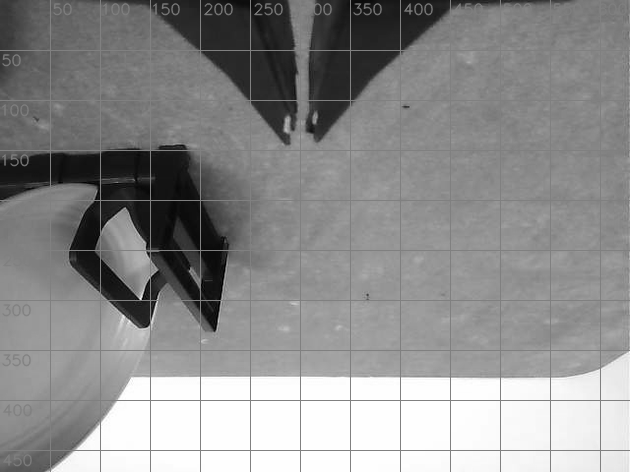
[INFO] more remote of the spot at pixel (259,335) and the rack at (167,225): the spot at pixel (259,335)
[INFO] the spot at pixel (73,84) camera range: 25cm
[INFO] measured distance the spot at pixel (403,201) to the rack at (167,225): 17cm
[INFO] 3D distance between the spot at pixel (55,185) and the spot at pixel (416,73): 21cm
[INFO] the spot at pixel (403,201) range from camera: 33cm
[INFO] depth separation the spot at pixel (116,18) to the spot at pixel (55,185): 4cm
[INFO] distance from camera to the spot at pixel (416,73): 24cm
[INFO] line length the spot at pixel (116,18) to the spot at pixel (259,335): 41cm
